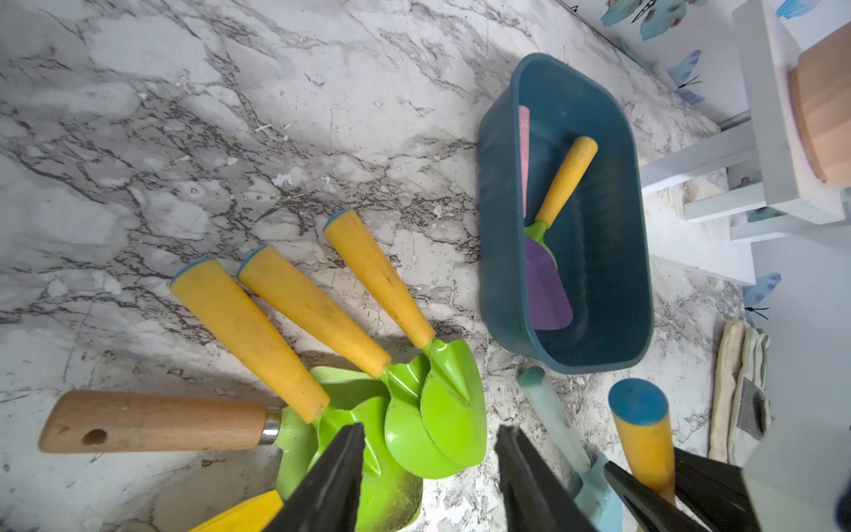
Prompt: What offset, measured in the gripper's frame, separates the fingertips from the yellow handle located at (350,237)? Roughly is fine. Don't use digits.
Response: Five centimetres left, two centimetres up, twelve centimetres forward

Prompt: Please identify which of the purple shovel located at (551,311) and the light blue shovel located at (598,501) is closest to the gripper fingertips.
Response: The purple shovel

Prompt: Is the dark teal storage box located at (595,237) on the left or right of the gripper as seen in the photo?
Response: Right

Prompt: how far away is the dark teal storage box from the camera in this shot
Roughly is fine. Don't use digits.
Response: Thirty-two centimetres

